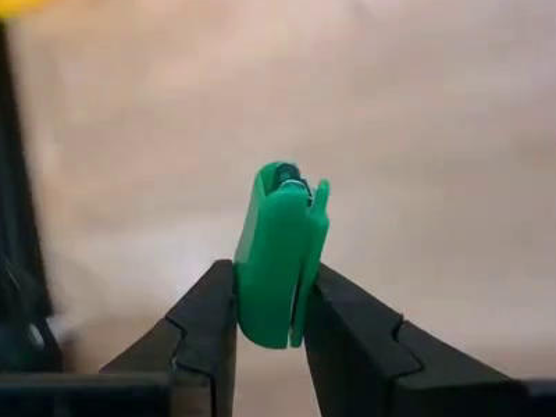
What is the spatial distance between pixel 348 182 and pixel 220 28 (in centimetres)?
9.4

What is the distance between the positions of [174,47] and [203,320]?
183 mm

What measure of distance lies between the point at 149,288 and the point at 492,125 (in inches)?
7.18

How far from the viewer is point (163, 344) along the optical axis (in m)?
0.064

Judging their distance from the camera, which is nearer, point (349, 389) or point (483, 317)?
point (349, 389)

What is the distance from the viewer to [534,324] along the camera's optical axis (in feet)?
0.549

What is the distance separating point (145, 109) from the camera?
0.233 meters

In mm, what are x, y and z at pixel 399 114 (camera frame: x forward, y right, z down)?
(179, 46, -36)

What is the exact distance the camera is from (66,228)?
0.272m

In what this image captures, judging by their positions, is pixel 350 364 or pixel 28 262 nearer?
pixel 350 364

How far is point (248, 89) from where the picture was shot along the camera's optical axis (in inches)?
8.10

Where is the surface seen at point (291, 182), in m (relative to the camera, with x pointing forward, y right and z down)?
(0.088, 0.002, -0.005)

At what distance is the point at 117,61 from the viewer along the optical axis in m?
0.239

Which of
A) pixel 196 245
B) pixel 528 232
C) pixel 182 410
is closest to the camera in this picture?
pixel 182 410

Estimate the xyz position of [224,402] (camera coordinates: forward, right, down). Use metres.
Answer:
(0.072, -0.009, 0.031)

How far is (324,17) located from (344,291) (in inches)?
5.40

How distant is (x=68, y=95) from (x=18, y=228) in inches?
3.85

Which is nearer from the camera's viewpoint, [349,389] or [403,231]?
[349,389]

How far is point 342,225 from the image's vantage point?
0.634 ft

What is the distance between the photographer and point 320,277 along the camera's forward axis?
9.3cm

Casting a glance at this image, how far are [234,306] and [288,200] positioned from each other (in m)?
0.024

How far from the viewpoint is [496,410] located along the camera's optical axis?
39mm

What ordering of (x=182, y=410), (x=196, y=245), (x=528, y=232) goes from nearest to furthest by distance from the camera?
(x=182, y=410) < (x=528, y=232) < (x=196, y=245)
